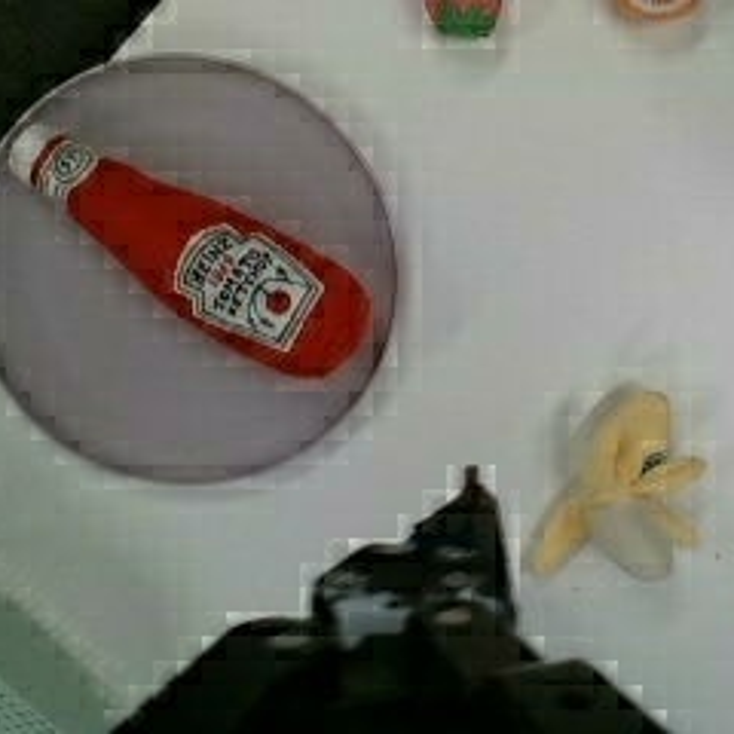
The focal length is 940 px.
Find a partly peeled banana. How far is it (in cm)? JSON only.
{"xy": [625, 484], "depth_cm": 55.3}
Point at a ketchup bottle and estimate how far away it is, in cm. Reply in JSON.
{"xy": [194, 276], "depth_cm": 49.8}
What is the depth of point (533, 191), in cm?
57.3
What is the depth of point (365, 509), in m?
0.556
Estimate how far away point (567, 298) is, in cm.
57.2
